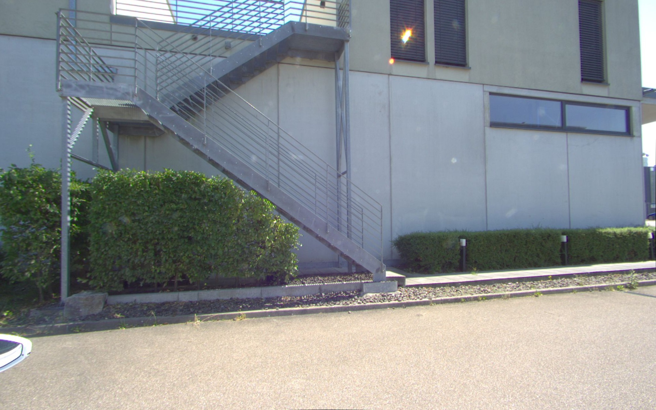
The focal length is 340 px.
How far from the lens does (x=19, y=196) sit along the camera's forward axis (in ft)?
15.3

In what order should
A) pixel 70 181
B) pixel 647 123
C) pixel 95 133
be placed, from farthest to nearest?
pixel 647 123 > pixel 95 133 > pixel 70 181

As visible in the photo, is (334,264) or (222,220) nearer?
(222,220)

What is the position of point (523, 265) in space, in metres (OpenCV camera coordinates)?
(4.71, 1.27, 8.09)

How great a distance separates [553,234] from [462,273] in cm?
268

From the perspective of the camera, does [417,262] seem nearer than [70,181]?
No

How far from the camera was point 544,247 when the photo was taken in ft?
27.1

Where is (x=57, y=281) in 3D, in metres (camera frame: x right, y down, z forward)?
(-4.43, 1.10, 5.49)

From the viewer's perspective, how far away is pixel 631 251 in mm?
8873

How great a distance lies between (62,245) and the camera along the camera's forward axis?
17.1ft

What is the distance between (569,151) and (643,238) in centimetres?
294

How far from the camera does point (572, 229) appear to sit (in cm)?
996

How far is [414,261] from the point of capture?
7629mm

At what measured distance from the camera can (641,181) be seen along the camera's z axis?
10702 mm

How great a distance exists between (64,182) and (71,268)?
129cm

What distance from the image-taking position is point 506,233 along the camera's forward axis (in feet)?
26.2

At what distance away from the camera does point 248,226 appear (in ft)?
18.1

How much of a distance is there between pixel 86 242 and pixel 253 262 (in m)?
3.02

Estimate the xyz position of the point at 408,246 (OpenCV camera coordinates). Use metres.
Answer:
(1.86, 0.79, 7.80)

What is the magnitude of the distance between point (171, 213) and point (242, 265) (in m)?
1.35

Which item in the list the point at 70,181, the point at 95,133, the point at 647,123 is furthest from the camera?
the point at 647,123

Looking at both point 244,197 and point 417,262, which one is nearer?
point 244,197

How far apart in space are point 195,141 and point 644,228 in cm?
1260
